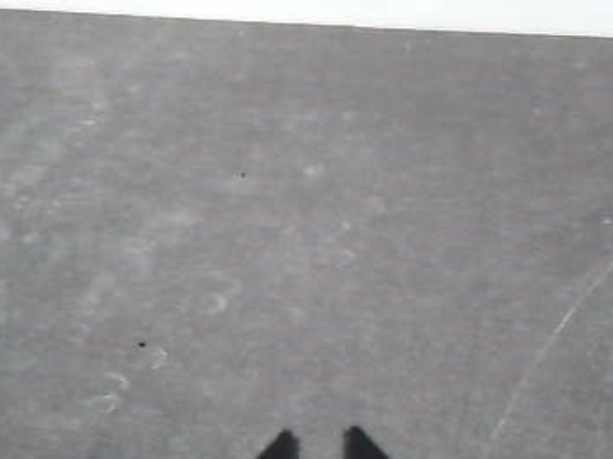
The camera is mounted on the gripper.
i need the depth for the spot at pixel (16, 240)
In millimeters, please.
Looks like 399 mm.

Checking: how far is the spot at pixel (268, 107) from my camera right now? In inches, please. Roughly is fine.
Approximately 22 in.

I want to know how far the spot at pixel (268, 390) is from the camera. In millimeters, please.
The depth is 309 mm.

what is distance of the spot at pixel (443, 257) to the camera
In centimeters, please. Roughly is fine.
Depth: 39 cm.

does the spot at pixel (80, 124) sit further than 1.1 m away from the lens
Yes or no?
no

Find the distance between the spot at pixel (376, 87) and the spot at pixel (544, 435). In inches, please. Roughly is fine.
Around 14 in, point to point.

